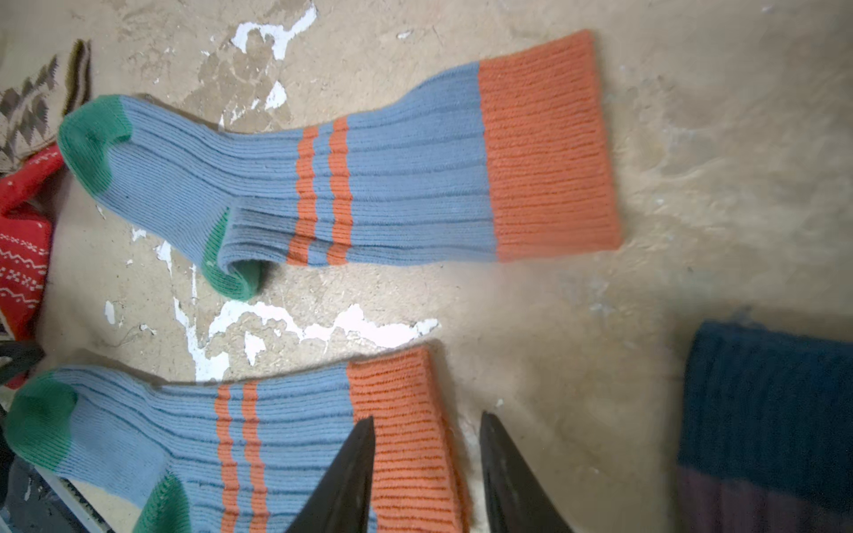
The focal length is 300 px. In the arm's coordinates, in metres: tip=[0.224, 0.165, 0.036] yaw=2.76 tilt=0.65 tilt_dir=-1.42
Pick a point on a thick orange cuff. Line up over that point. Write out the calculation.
Thick orange cuff: pixel (400, 396)
Spot straight below the gripper: (451, 404)
Offset right in the picture ≈ -0.020 m
Offset up in the picture ≈ 0.003 m
Picture right, in the arm's axes = (cos(yaw), sin(yaw)) = (cos(2.76), sin(2.76)) = (-0.928, 0.372)
Picture up, in the arm's axes = (-sin(yaw), cos(yaw)) = (-0.372, -0.928)
Move = offset right × picture right + offset up × picture up = -0.020 × (-0.928, 0.372) + 0.003 × (-0.372, -0.928) = (0.017, -0.010) m
Goal = tip + move = (0.224, 0.165) + (0.017, -0.010) = (0.241, 0.155) m
Distance to move = √(0.017² + (-0.010)²) = 0.01972 m
Already lined up (within 0.02 m)? 0.01972 < 0.02, so yes
